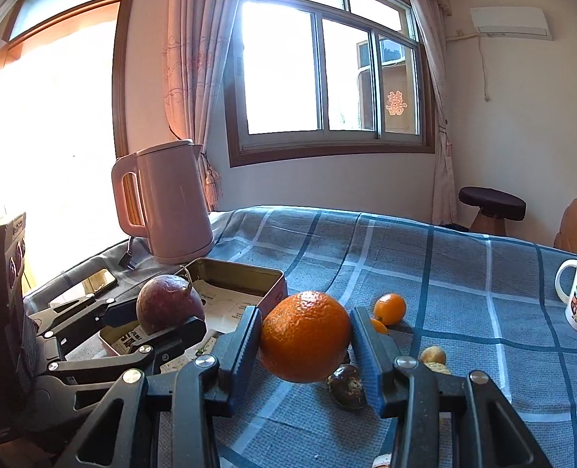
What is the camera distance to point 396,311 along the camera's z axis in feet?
0.85

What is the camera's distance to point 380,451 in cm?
12.9

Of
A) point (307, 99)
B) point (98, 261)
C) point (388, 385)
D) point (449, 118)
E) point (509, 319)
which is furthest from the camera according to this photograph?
point (449, 118)

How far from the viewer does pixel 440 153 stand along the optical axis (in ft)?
6.38

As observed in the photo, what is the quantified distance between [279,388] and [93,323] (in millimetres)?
168

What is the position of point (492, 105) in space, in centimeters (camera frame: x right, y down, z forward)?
(181.9, -122.2, 151.6)

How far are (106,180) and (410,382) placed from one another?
130.8 centimetres

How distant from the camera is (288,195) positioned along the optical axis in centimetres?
141.1

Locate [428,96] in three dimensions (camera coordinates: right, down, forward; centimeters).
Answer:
(123.4, -126.7, 178.1)

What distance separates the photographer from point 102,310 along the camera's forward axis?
0.484 ft

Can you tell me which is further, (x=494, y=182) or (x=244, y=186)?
(x=494, y=182)

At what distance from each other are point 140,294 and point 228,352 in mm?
106

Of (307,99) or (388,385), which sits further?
(307,99)

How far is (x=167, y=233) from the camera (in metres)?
0.45

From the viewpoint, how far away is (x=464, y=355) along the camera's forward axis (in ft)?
0.64

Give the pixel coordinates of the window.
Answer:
(329, 66)

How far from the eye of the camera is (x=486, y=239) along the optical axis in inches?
12.63

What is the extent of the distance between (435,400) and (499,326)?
280 mm
